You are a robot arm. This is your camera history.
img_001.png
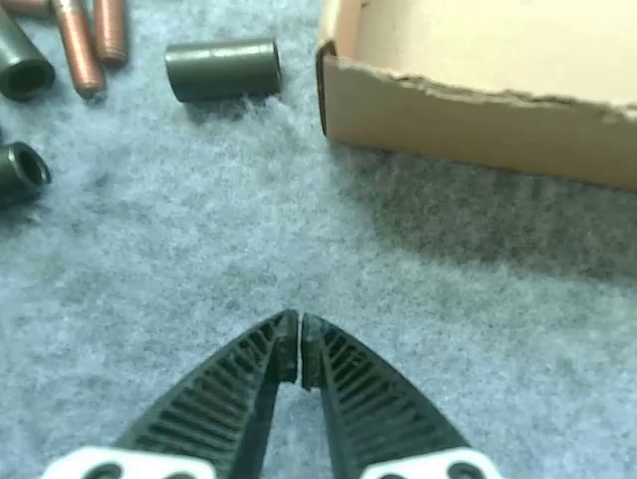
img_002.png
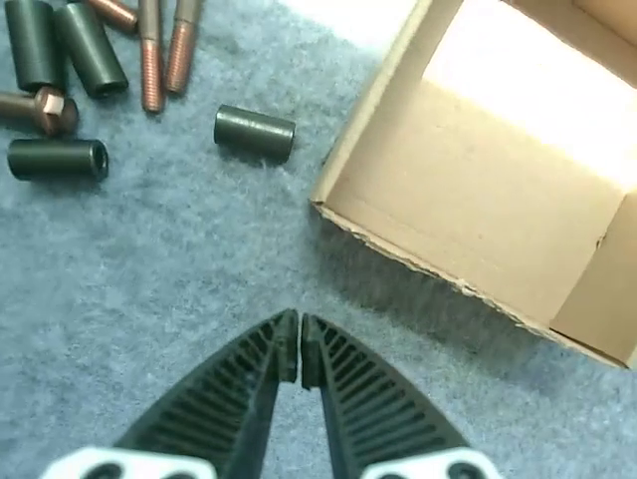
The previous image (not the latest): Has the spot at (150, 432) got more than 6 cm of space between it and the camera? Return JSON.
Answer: {"answer": true}
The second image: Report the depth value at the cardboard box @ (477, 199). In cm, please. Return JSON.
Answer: {"answer_cm": 22.4}
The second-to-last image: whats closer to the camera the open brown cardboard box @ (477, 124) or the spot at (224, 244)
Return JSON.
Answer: {"answer": "open brown cardboard box @ (477, 124)"}
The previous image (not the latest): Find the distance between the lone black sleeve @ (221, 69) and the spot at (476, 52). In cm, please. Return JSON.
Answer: {"answer_cm": 8.4}
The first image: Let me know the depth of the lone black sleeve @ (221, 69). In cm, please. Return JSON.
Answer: {"answer_cm": 13.8}
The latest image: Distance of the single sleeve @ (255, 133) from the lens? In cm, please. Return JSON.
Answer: {"answer_cm": 19.7}
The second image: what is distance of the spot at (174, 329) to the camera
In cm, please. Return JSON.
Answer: {"answer_cm": 21.2}
